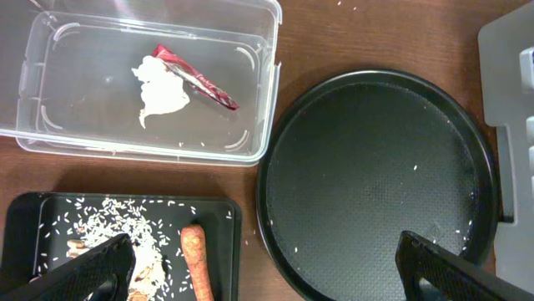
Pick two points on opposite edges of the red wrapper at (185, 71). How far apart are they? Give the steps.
True size ≈ 13.0 cm
Edges: (155, 48), (234, 109)
Size in pixels = √((234 - 155)² + (109 - 48)²) = 100 px
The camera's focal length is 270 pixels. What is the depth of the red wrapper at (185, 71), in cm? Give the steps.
Depth = focal length · true size / size in pixels = 270 · 13.0 / 100 = 35.1 cm
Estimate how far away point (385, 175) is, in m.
0.404
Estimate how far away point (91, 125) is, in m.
0.361
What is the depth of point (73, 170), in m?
0.356
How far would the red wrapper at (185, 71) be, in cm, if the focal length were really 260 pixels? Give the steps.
Depth = focal length · true size / size in pixels = 260 · 13.0 / 100 = 33.8 cm
